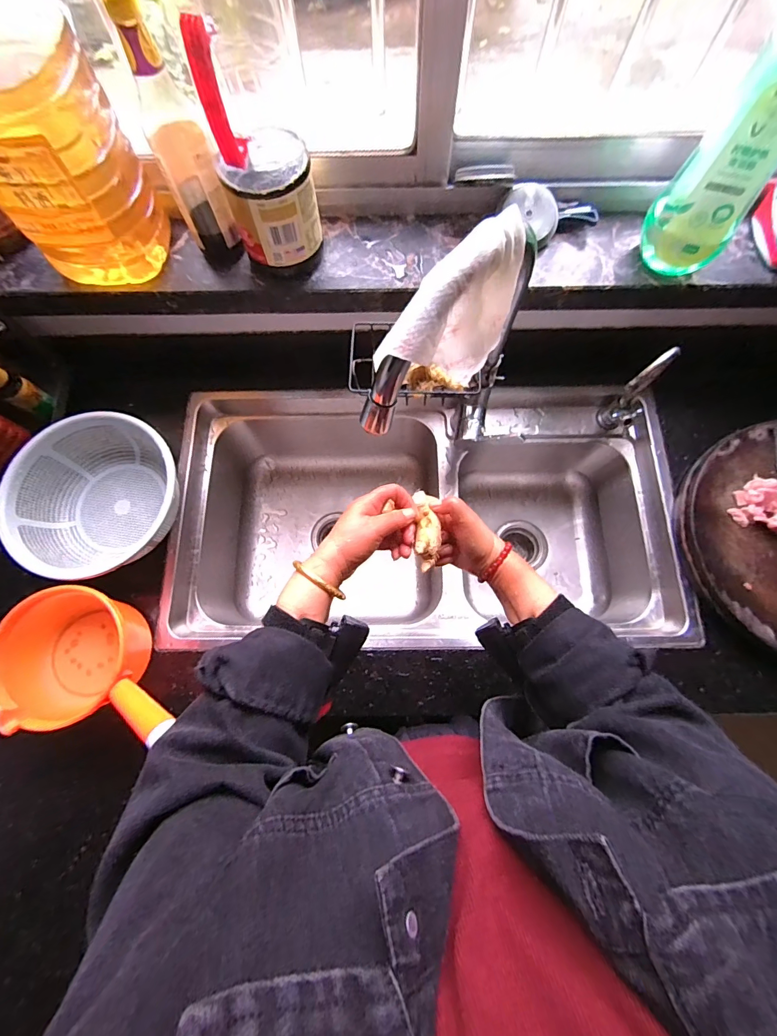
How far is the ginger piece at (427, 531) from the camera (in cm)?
43.3
